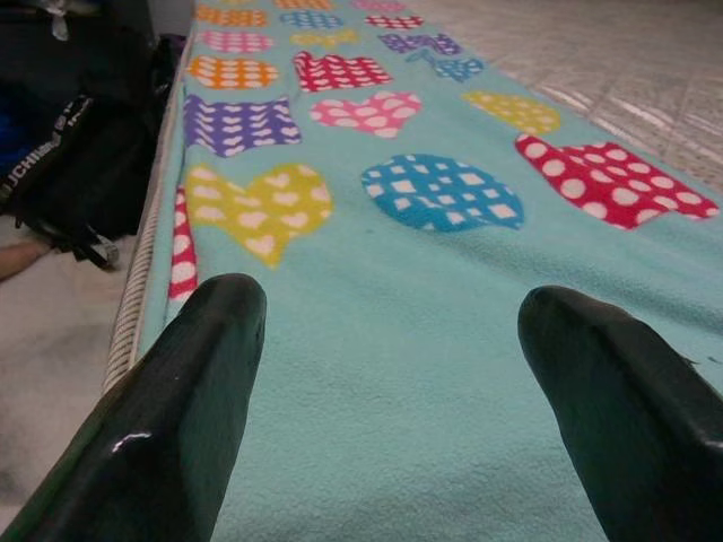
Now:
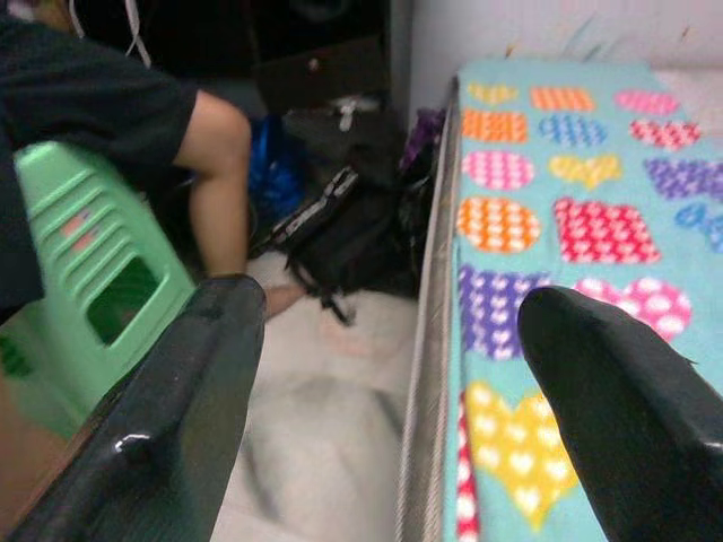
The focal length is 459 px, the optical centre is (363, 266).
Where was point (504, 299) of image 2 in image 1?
[238, 118]
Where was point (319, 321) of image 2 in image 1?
[73, 273]
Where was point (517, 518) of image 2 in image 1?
[249, 258]
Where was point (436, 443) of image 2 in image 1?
[148, 228]
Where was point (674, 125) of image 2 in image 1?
[402, 18]
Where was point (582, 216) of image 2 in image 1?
[321, 64]
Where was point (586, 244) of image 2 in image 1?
[325, 80]
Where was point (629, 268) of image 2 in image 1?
[366, 89]
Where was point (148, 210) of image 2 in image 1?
out of view
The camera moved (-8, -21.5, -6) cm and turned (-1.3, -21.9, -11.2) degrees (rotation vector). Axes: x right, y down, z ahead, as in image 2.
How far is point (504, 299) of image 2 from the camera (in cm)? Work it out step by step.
In image 1: (238, 118)
Lens distortion: small
Without the rotation = (238, 118) rotated by (1.3, 21.9, 11.2) degrees = (447, 105)
Parallax in y = 105 - 299 = -194 px
Pixels from centre = 105 - 266 = -161 px
Depth = (focal length × move down - pixels from centre × move ahead) / parallax = (459 × (-21.5) - (-161) × (-6)) / (-194) = (-9868.5 - 966) / (-194) = -10834.5 / (-194) = 55.8 cm
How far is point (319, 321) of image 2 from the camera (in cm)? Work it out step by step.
In image 1: (73, 273)
Lens distortion: small
Without the rotation = (73, 273) rotated by (1.3, 21.9, 11.2) degrees = (282, 229)
Parallax in y = 229 - 321 = -92 px
Pixels from centre = 229 - 266 = -37 px
Depth = (focal length × move down - pixels from centre × move ahead) / parallax = (459 × (-21.5) - (-37) × (-6)) / (-92) = (-9868.5 - 222) / (-92) = -10090.5 / (-92) = 109.7 cm
